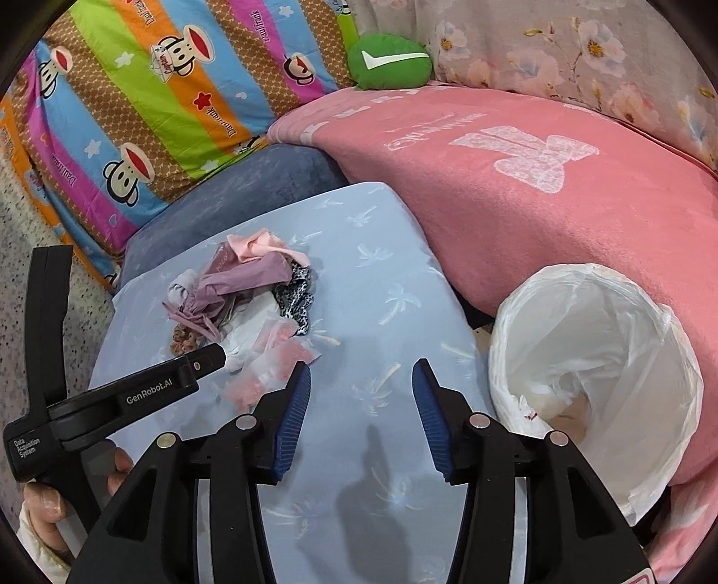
Camera distance of the spot at (567, 205), in mm? Number only.

255

Where along the depth axis is the spot at (203, 410), counting from the camera, in mm? Number only.

252

am i right that the spot at (381, 296) is further from camera than the spot at (139, 340)

no

I'd like the distance from the camera to the spot at (243, 340). Measure in mm. Number only.

286

